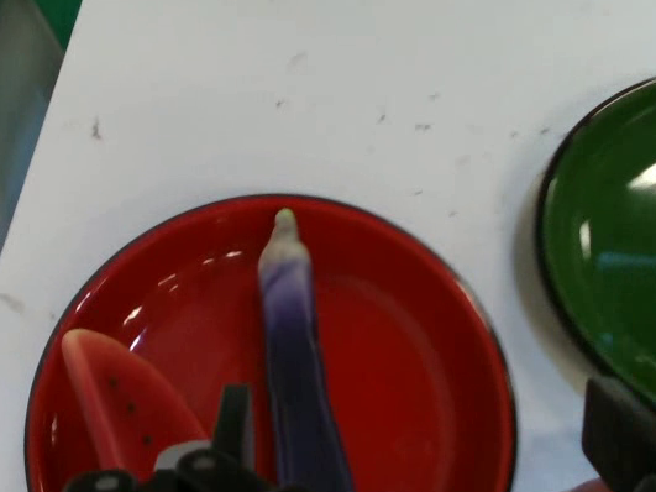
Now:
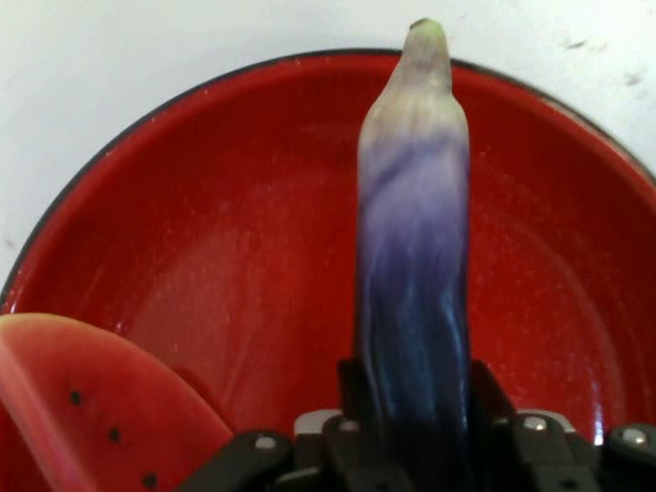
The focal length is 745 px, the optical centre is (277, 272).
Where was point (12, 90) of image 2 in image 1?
[60, 219]
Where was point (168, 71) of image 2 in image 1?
[161, 207]
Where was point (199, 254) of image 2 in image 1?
[175, 320]
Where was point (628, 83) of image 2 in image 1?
[449, 215]
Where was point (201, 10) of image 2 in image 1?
[184, 170]
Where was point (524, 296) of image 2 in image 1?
[382, 345]
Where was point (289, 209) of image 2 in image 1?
[235, 292]
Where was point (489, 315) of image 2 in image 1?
[360, 357]
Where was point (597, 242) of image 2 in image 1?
[422, 309]
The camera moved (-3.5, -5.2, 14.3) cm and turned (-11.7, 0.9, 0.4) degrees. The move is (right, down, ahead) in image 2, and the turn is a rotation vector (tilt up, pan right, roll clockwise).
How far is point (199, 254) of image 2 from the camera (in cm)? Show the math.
Same point in image 1: (175, 320)
Lens distortion: small
With the camera's turn undone = (175, 320) rotated by (11.7, -0.9, -0.4) degrees = (162, 168)
Parallax in y = 168 - 254 = -86 px
Pixels from centre = 168 - 272 = -104 px
Depth = (focal length × move down - pixels from centre × move ahead) / parallax = (745 × (-5.2) - (-104) × 14.3) / (-86) = (-3874 - (-1487.2)) / (-86) = -2386.8 / (-86) = 27.8 cm
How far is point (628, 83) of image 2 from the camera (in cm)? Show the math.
Same point in image 1: (449, 215)
Lens distortion: small
With the camera's turn undone = (449, 215) rotated by (11.7, -0.9, -0.4) degrees = (442, 57)
Parallax in x = 442 - 628 = -186 px
Pixels from centre = 442 - 277 = 165 px
Depth = (focal length × move right - pixels from centre × move ahead) / parallax = (745 × (-3.5) - 165 × 14.3) / (-186) = (-2607.5 - 2359.5) / (-186) = -4967 / (-186) = 26.7 cm
